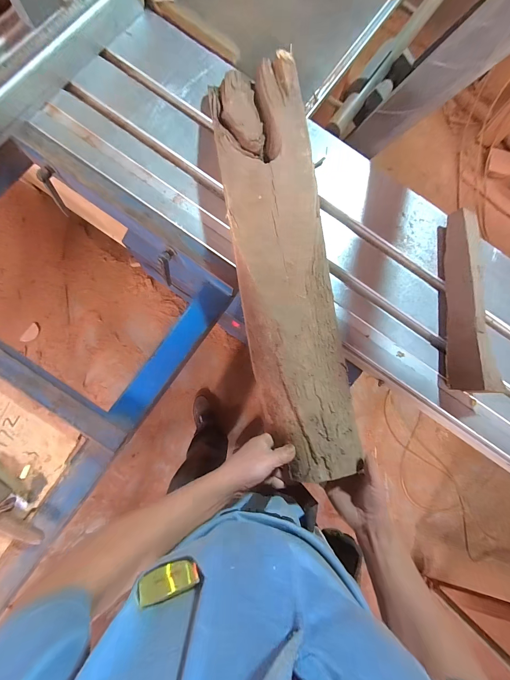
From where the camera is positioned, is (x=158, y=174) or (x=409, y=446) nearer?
(x=158, y=174)

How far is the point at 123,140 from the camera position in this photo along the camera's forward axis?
1.789 feet

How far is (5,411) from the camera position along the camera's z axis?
469 millimetres

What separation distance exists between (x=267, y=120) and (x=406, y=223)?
34.6 cm

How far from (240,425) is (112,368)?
673 mm

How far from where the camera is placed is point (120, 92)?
1.817 ft

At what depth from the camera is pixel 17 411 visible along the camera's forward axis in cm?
46.9

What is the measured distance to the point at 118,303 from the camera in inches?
51.64

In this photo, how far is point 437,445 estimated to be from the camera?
4.514ft

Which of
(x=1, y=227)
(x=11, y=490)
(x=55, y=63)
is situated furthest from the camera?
(x=1, y=227)

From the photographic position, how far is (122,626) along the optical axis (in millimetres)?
217

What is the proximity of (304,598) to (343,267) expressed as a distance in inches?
19.78

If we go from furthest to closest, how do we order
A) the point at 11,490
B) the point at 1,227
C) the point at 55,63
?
the point at 1,227, the point at 55,63, the point at 11,490

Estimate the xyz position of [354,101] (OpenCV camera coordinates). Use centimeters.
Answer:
(23.3, -55.9, 63.2)

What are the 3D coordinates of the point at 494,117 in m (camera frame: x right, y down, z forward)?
(1.373, -1.277, 1.546)

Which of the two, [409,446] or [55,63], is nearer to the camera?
[55,63]

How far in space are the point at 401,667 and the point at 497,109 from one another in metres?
2.387

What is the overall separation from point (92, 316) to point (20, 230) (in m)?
0.549

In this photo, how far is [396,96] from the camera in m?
0.574

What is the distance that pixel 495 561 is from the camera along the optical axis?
4.410 ft

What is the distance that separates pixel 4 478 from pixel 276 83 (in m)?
0.851

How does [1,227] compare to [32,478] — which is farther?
[1,227]

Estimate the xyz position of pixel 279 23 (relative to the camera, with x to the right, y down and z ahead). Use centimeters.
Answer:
(6.2, -79.0, 67.3)
